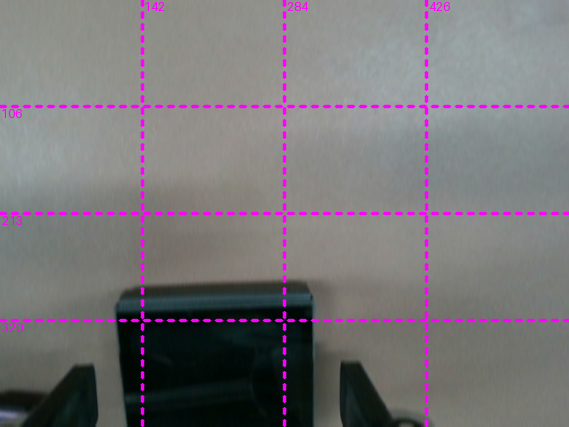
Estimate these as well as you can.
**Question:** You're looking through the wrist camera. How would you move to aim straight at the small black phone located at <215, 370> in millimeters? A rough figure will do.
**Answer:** 1 mm to the left, 7 mm up.

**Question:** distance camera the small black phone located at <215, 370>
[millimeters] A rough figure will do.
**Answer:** Approximately 151 mm.

